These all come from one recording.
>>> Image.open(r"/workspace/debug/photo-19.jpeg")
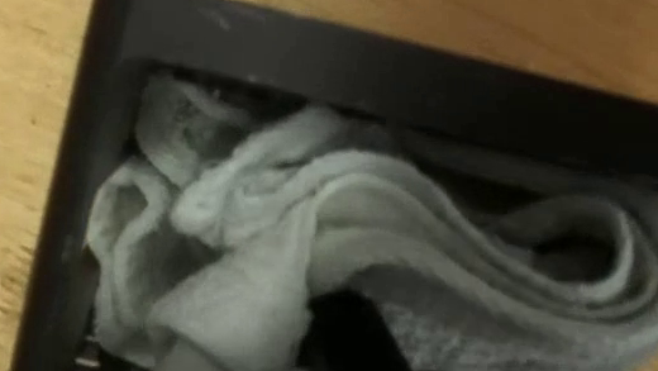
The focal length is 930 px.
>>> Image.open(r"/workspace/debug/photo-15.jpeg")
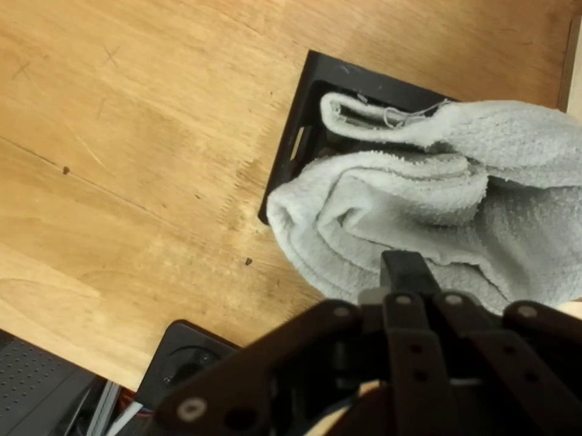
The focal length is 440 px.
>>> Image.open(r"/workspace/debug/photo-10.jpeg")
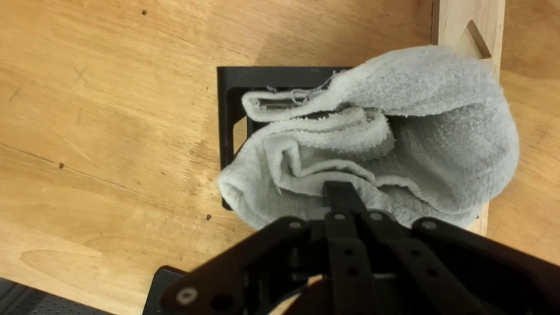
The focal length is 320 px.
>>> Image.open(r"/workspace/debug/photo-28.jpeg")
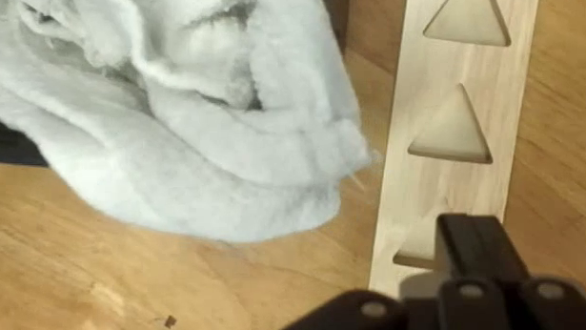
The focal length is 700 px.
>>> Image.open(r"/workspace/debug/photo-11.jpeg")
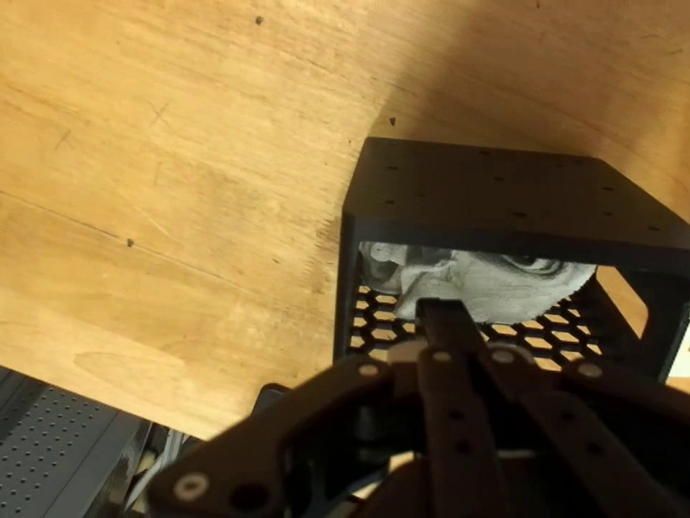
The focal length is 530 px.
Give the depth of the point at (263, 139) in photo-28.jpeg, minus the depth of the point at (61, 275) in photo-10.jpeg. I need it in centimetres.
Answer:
-16.8 centimetres
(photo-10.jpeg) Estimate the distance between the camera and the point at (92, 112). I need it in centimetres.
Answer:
30.3 centimetres
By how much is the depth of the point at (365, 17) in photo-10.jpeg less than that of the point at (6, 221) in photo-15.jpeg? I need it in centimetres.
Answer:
8.5 centimetres
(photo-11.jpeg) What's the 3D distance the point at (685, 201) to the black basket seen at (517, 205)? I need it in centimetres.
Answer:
16.5 centimetres
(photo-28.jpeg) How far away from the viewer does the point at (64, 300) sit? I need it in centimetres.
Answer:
33.7 centimetres
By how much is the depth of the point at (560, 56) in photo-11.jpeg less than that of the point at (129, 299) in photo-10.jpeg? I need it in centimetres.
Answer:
6.6 centimetres
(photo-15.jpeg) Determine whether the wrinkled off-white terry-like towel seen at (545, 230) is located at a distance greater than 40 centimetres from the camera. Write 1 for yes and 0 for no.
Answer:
0
